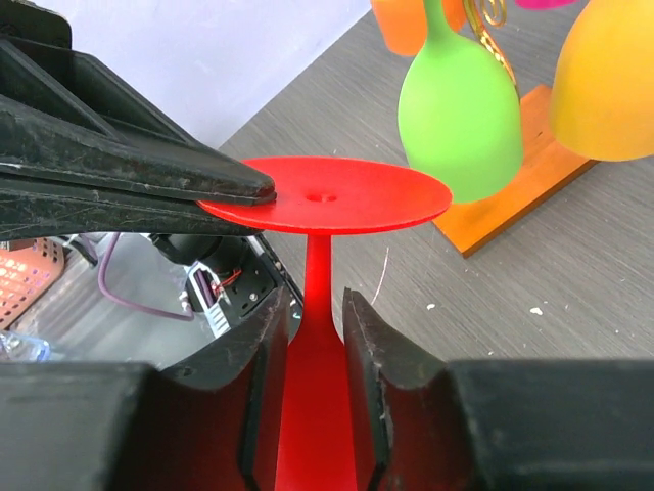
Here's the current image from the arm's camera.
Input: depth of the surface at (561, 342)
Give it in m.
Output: 0.383 metres
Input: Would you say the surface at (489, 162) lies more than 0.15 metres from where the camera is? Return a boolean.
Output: True
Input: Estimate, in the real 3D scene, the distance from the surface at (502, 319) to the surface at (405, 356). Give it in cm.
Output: 37.6 centimetres
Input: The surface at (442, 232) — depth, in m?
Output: 0.468 metres
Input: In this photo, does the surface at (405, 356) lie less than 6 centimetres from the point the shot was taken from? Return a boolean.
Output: False
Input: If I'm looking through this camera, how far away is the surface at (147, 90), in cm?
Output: 70.1 centimetres
